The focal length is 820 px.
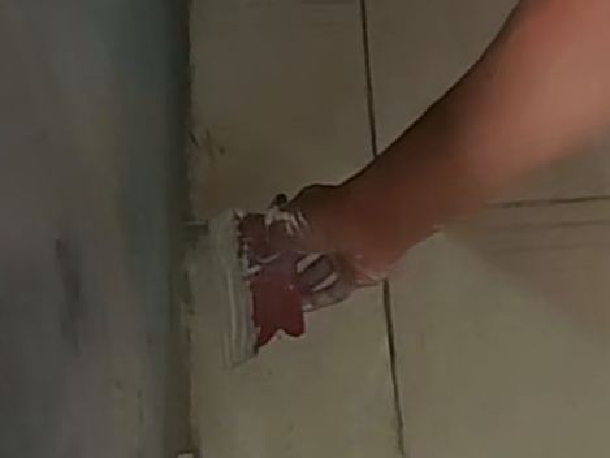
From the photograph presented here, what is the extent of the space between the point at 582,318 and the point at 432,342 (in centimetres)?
15.3

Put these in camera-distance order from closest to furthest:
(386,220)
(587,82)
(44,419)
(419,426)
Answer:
(587,82) < (44,419) < (386,220) < (419,426)

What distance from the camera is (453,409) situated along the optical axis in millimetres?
776

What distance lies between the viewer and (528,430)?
77.2cm

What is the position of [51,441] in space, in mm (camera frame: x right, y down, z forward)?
(-137, 115, 448)

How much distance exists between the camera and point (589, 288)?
808mm

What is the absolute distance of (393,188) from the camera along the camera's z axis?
1.607 ft

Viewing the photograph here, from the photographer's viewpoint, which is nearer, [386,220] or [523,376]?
[386,220]

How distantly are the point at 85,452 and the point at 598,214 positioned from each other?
550 millimetres

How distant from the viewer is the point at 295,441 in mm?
773

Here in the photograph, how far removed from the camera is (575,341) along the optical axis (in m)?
0.795

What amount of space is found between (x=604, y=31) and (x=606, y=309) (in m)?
0.518

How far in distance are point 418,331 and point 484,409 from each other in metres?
0.097

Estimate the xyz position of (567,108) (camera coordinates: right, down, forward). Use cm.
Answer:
(12.2, -5.6, 37.4)

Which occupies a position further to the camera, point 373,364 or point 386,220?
point 373,364

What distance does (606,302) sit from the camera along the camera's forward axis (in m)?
0.804

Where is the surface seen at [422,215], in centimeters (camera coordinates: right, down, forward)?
(7.0, -0.8, 48.7)

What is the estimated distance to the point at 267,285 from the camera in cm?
62.3

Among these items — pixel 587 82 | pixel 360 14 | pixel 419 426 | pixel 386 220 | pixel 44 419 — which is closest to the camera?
pixel 587 82

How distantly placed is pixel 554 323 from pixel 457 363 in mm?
107

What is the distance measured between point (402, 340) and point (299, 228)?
11.83 inches

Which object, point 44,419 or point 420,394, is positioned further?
point 420,394

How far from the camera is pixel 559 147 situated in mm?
403
